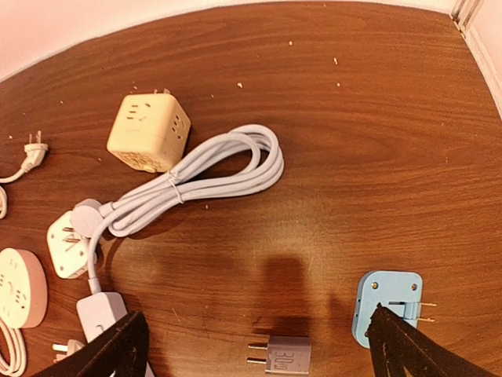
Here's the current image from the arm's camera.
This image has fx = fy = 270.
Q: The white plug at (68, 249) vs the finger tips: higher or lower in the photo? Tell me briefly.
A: In the photo, the white plug at (68, 249) appears higher than the finger tips.
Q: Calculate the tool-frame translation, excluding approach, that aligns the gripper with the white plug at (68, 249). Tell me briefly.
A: Move the gripper 0.198 meters left and 0.064 meters down.
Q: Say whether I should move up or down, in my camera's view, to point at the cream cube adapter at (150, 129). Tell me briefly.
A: Shift up.
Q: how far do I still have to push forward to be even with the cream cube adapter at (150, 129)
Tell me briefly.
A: The cream cube adapter at (150, 129): 0.144 meters.
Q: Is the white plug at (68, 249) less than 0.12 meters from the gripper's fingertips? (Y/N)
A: N.
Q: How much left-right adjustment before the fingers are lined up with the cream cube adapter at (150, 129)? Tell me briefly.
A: Something like 0.088 meters left.
